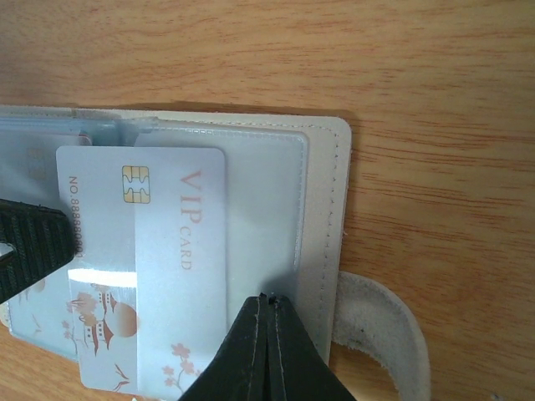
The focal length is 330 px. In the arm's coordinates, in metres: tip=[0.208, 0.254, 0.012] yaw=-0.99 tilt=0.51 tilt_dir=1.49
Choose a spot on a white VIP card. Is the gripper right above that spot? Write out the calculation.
White VIP card: at (39, 317)
Spot straight below the gripper: (275, 305)
Gap right in the image ~ -0.093 m
Gap up in the image ~ -0.018 m
Image right, in the arm's axes = (cos(yaw), sin(yaw)) = (cos(-0.99), sin(-0.99)) = (0.549, -0.836)
Image up, in the arm's axes = (-sin(yaw), cos(yaw)) = (0.836, 0.549)
Move = gap right * image right + gap up * image up = -0.093 * (0.549, -0.836) + (-0.018) * (0.836, 0.549) = (-0.066, 0.068) m
Target = tip + move = (0.208, 0.254) + (-0.066, 0.068) = (0.142, 0.322) m
Distance to move = sqrt((-0.066)**2 + 0.068**2) = 0.095 m
Lined up (within 0.02 m)? 0.095 >= 0.02, so no
